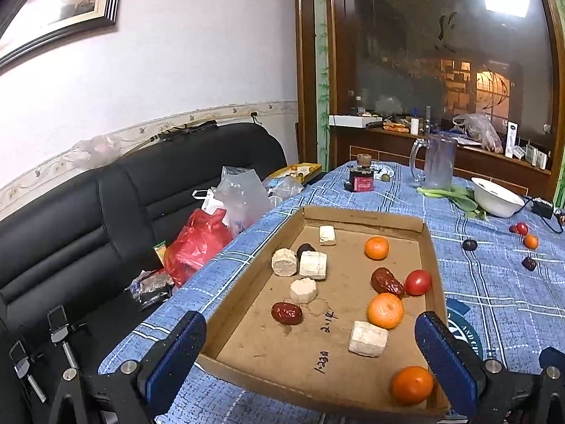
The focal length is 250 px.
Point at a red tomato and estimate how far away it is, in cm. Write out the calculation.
Position in the image: (418, 282)
Edges: (418, 269), (418, 296)
Span in the image = 296 - 269 = 27 px
Real span ≈ 3.0 cm
Distance from the camera = focal length · real span / span in the image = 250 · 3.0 / 27 = 27.8 cm
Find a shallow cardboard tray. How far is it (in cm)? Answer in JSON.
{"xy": [365, 215], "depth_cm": 38.8}
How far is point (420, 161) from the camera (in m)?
1.064
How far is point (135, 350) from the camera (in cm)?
19.2
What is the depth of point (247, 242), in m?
0.364
